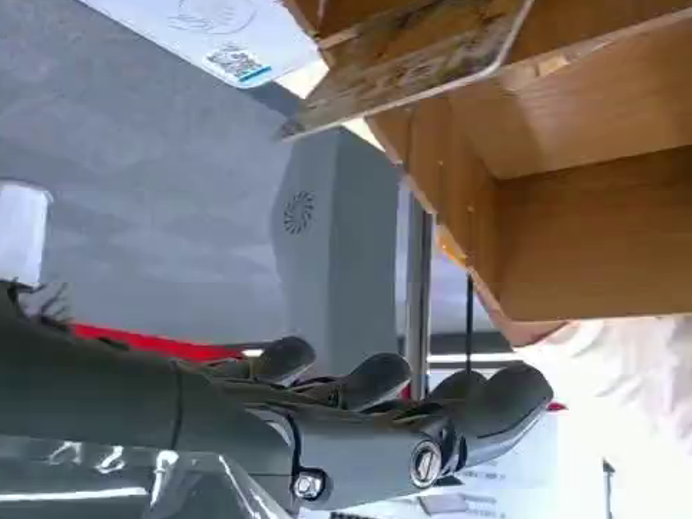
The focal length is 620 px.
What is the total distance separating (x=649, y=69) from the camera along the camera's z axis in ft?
0.64

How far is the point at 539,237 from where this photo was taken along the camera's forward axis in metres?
0.24

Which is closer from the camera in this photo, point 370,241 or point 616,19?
point 616,19

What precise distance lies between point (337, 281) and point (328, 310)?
61 millimetres

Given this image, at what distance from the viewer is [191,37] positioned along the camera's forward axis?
25.8 centimetres

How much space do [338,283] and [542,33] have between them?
102.2 cm

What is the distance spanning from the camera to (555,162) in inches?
9.42

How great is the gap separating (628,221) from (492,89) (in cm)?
6.8

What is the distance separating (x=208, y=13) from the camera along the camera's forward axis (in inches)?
9.46

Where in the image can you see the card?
(420, 36)

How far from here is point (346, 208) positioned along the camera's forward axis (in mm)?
1211

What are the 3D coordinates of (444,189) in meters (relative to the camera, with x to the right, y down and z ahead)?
(0.035, -0.025, 0.220)

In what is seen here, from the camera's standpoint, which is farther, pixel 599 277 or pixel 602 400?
pixel 602 400

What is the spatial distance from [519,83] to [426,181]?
0.05 m

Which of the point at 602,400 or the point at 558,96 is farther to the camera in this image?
the point at 602,400

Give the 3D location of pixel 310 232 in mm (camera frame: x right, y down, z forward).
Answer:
(-69, -53, 1225)

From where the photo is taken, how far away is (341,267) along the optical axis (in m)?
1.18

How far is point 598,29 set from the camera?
142 mm
